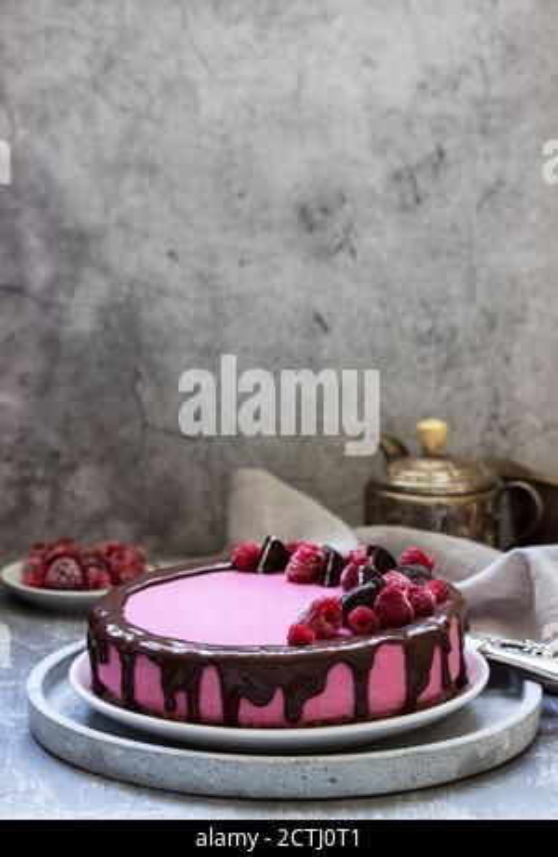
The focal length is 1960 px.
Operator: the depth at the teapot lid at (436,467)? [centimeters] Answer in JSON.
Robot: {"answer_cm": 159.0}
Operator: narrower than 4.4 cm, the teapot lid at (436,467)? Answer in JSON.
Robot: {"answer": false}
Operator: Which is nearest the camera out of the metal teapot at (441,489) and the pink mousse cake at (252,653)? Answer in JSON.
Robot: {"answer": "pink mousse cake"}
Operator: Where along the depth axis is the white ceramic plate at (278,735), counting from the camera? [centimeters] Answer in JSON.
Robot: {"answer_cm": 112.9}
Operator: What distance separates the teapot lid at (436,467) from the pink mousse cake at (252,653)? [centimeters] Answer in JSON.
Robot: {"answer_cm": 47.5}
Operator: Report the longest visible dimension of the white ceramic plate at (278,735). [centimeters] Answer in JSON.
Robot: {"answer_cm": 22.5}
